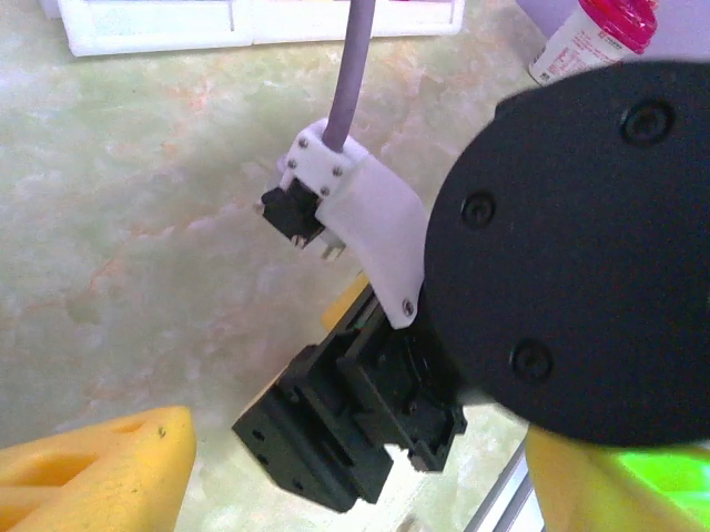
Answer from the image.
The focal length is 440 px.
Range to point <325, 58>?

39.2 cm

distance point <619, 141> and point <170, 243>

25.4 cm

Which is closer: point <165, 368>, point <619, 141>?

Point <619, 141>

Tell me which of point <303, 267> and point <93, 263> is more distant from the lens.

Point <303, 267>

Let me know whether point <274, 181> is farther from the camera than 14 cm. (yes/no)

Yes

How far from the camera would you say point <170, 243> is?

26.6 cm

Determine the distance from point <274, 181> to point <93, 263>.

12.8 cm

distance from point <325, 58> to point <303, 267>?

21.1 cm

